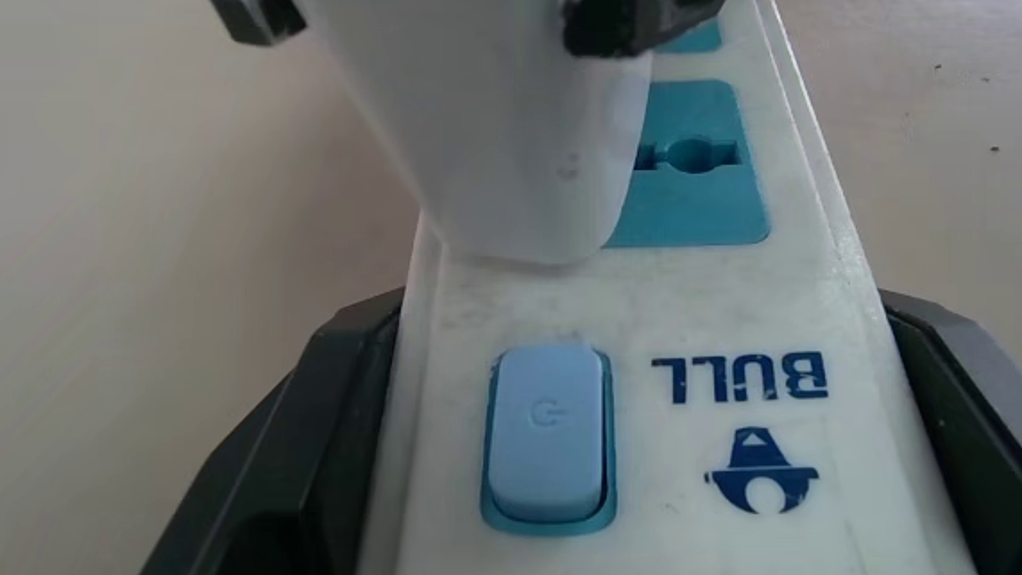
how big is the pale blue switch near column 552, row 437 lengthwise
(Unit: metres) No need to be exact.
Approx. 0.02m
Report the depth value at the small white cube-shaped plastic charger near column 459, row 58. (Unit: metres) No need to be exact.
Approx. 0.06m
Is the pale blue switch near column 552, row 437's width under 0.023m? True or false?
True
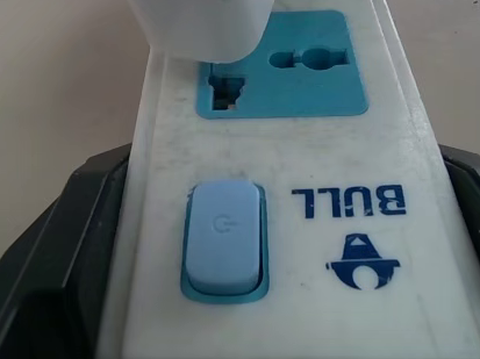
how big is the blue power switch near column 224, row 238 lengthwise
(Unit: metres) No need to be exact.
Approx. 0.02m
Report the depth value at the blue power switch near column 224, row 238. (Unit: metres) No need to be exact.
Approx. 0.07m
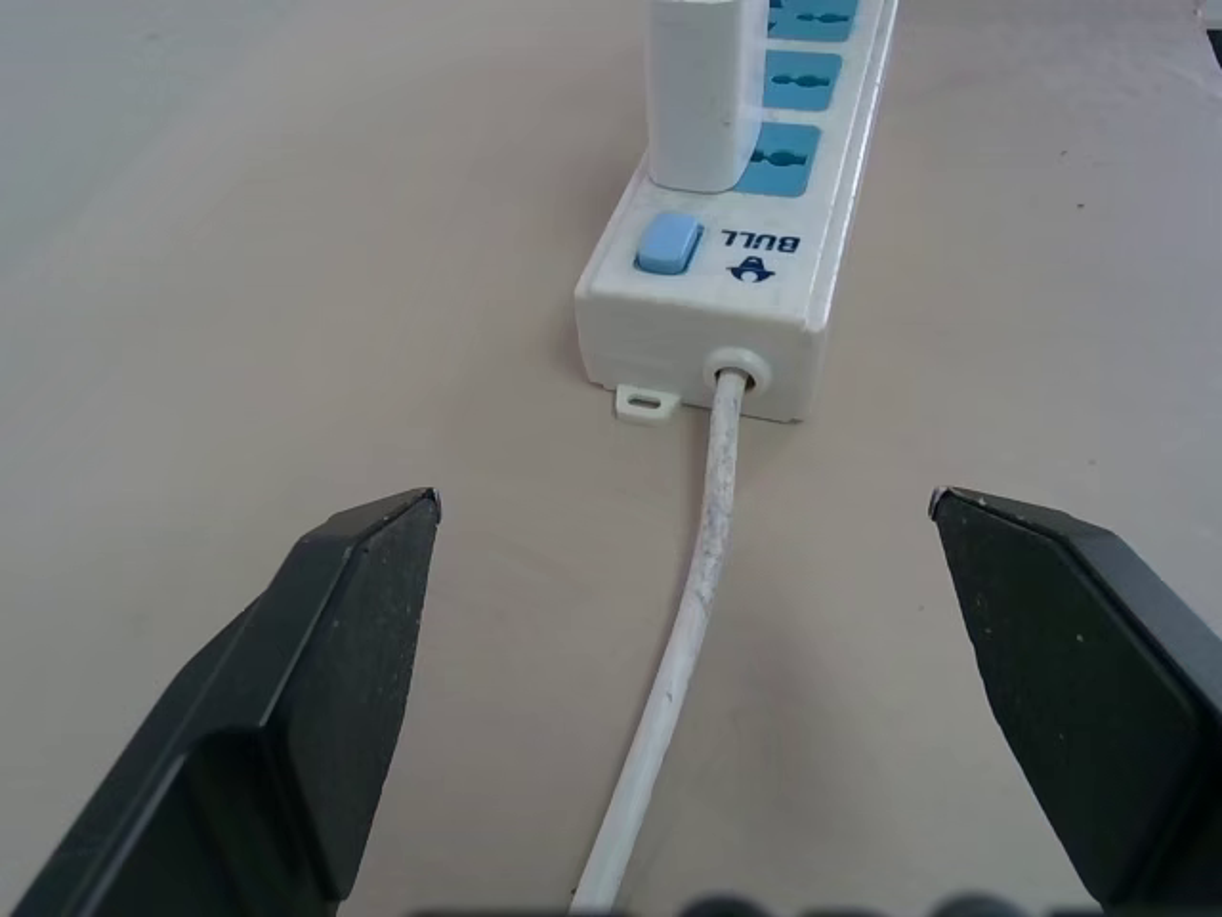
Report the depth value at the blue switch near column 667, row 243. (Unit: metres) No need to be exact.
Approx. 0.17m
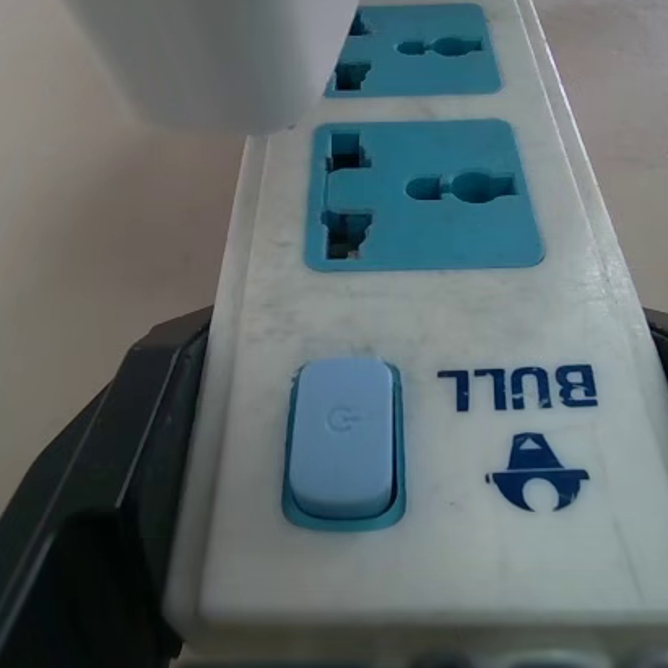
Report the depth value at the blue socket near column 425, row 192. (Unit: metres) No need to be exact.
Approx. 0.10m
